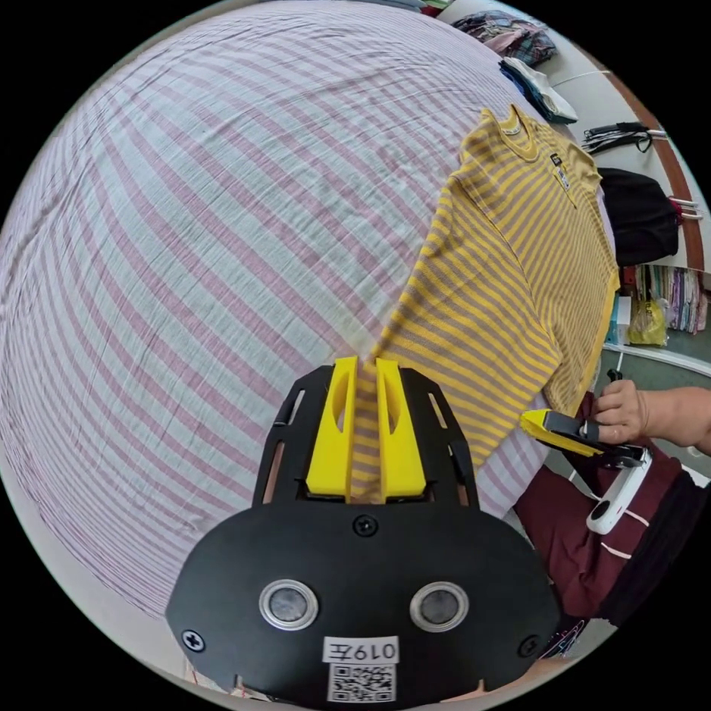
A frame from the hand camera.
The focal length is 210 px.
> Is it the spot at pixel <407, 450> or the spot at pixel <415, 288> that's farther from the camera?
Between the spot at pixel <407, 450> and the spot at pixel <415, 288>, the object deeper in the scene is the spot at pixel <415, 288>.
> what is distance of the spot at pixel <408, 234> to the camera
The scene depth at the spot at pixel <408, 234> is 13.5 cm.
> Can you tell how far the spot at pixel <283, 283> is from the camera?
The spot at pixel <283, 283> appears at a camera distance of 11.9 cm.
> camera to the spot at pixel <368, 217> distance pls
The camera is separated from the spot at pixel <368, 217> by 12.6 cm.
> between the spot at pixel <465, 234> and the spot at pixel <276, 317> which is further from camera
Out of the spot at pixel <465, 234> and the spot at pixel <276, 317>, the one further from the camera is the spot at pixel <465, 234>.
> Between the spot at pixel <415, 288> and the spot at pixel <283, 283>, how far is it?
The segment joining the spot at pixel <283, 283> and the spot at pixel <415, 288> has a length of 8.3 cm.
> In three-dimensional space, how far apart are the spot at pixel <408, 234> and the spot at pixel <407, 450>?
The actual distance between the spot at pixel <408, 234> and the spot at pixel <407, 450> is close to 13.7 cm.
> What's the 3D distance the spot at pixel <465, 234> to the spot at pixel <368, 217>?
Taking depth into account, the spot at pixel <465, 234> and the spot at pixel <368, 217> are 8.0 cm apart.
